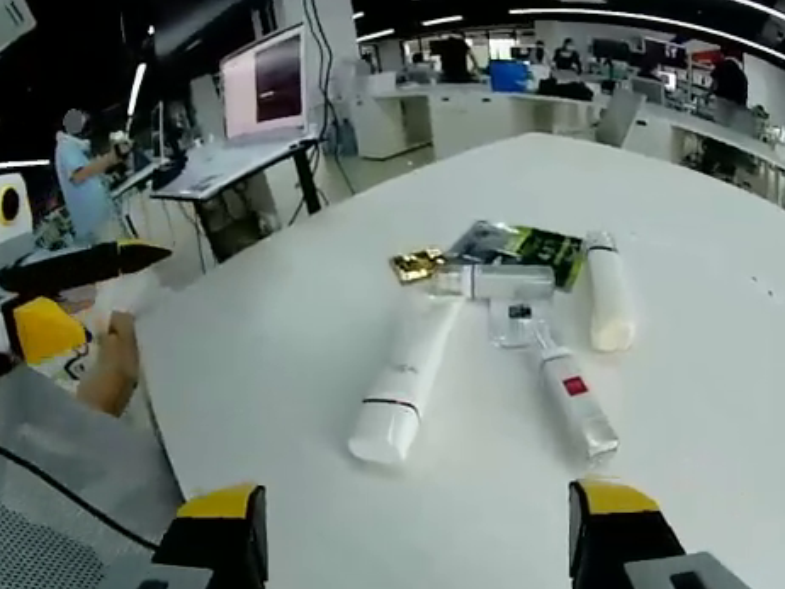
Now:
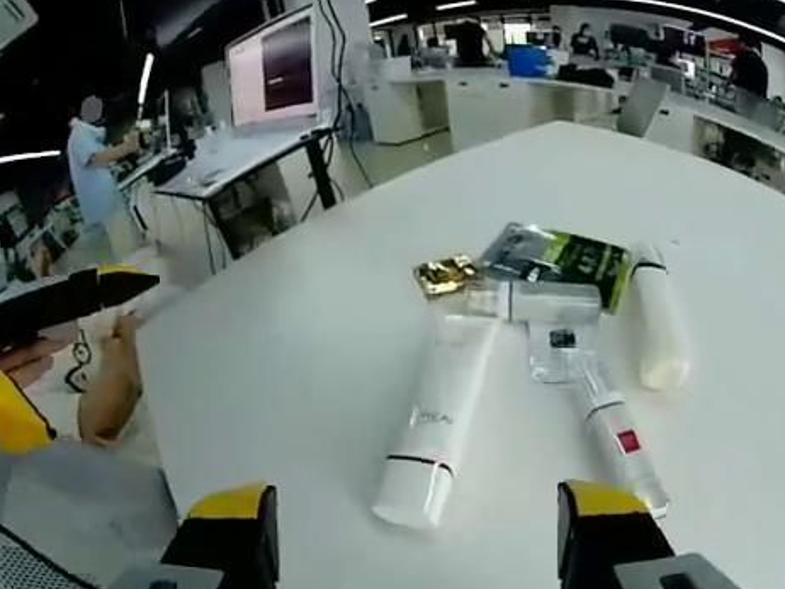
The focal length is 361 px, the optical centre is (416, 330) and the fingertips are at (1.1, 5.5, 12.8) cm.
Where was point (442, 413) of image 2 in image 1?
[409, 365]
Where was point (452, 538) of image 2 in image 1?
[421, 477]
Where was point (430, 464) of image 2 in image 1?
[398, 404]
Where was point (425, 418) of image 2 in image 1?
[394, 370]
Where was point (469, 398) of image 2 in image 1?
[434, 357]
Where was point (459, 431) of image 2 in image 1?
[424, 382]
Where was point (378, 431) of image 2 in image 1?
[353, 389]
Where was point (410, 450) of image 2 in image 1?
[381, 393]
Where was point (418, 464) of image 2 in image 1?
[388, 405]
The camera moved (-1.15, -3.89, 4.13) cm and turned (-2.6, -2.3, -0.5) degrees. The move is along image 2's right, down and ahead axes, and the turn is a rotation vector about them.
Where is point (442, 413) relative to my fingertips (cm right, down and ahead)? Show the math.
Same point in image 1: (409, 365)
Lens distortion: small
Without the rotation = (409, 365) rotated by (2.6, 2.3, 0.5) degrees = (423, 349)
Parallax in y = 349 - 413 = -64 px
Pixels from centre = 349 - 330 = 19 px
Depth = (focal length * move down - pixels from centre * move ahead) / parallax = (361 * (-3.89) - 19 * 4.13) / (-64) = (-1404.29 - 78.47) / (-64) = -1482.76 / (-64) = 23.2 cm
Right of the camera ~ 1.7 cm
Down from the camera ~ 5.5 cm
From the fingertips = (right, down, depth) - fingertips = (1.7, 5.5, 23.2) - (1.1, 5.5, 12.8) = (0.6, 0.0, 10.4) cm
If I closed now, would that point be between the fingertips? no
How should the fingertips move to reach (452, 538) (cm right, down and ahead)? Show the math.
Same point in image 1: (421, 477)
Lens distortion: too large to triangulate
Depth ~ 19.1 cm
Right of the camera ~ 2.2 cm
Down from the camera ~ 12.6 cm
From the fingertips = (right, down, depth) - fingertips = (2.2, 12.6, 19.1) - (1.1, 5.5, 12.8) = (1.1, 7.1, 6.3) cm
If I closed now, would that point be between the fingertips? no
